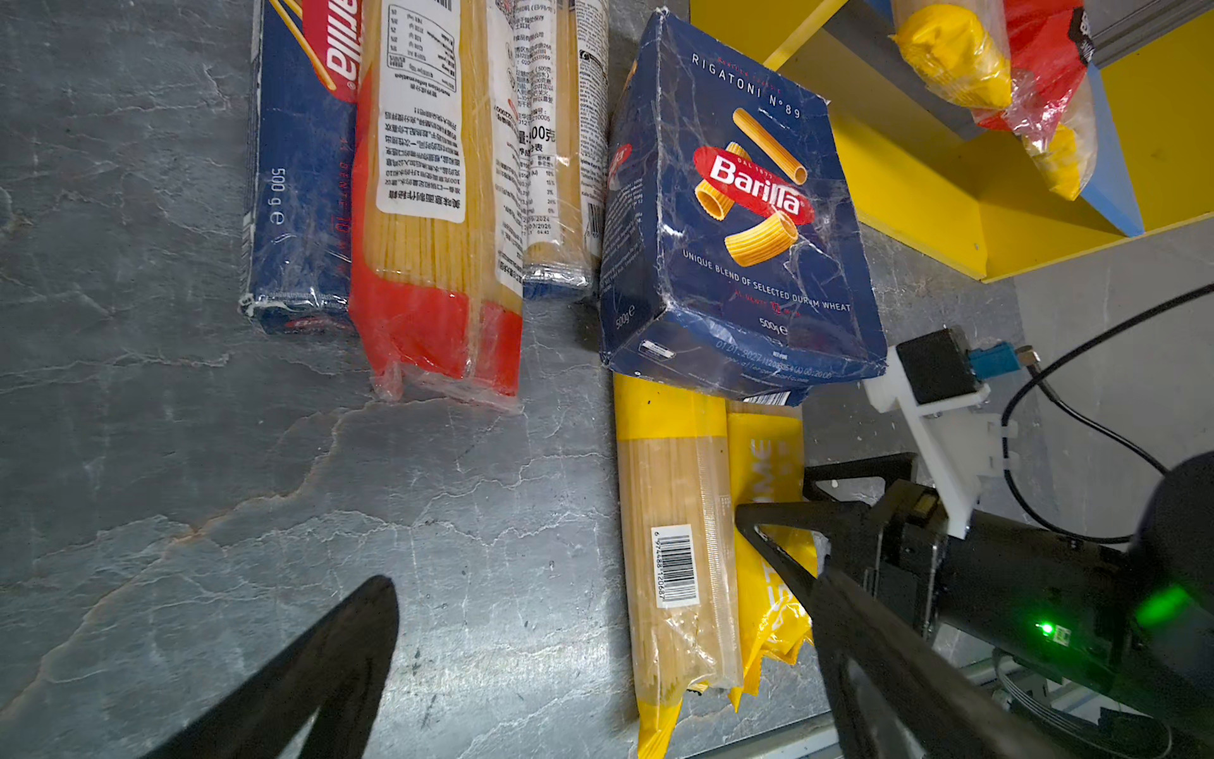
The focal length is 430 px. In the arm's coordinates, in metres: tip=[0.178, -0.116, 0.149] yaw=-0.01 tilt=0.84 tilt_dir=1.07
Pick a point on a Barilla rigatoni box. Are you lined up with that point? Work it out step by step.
Barilla rigatoni box: at (741, 217)
Spot straight below the gripper: (471, 535)
Offset right in the image ≈ 0.117 m
Offset up in the image ≈ 0.155 m
Image right, in the arm's axes = (cos(yaw), sin(yaw)) = (cos(-0.01), sin(-0.01)) = (1.000, -0.010)
Image up, in the arm's axes = (-sin(yaw), cos(yaw)) = (0.010, 1.000)
Move = offset right × image right + offset up × image up = 0.117 × (1.000, -0.010) + 0.155 × (0.010, 1.000) = (0.119, 0.154) m
Goal = tip + move = (0.178, -0.116) + (0.119, 0.154) = (0.297, 0.038) m
Distance to move = √(0.119² + 0.154²) = 0.195 m
Lined up (within 0.02 m)? 0.195 ≥ 0.02, so no
